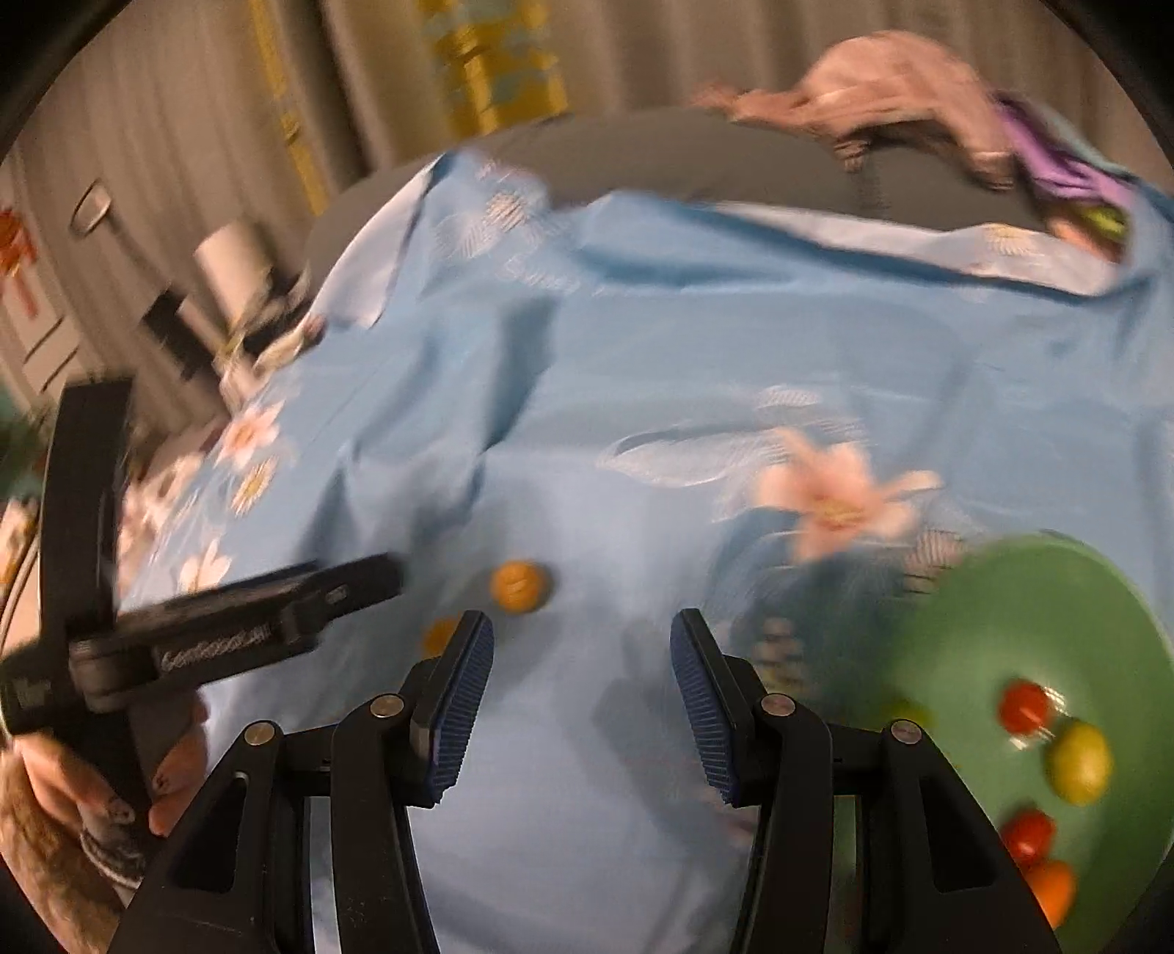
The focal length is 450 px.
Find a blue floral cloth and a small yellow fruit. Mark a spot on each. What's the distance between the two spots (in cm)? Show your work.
Blue floral cloth: pixel (674, 405), depth ≈ 29.9 cm
Small yellow fruit: pixel (519, 584), depth ≈ 21.5 cm
Offset in the image plane ≈ 14.1 cm
Depth offset = 29.9 − 21.5 = 8.4 cm
Straight-line distance = √(offset in the image plane² + depth offset²) = √(14.1² + 8.4²) = 16.4 cm
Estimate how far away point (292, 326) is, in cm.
56.6
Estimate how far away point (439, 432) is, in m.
0.288
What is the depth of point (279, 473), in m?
0.350
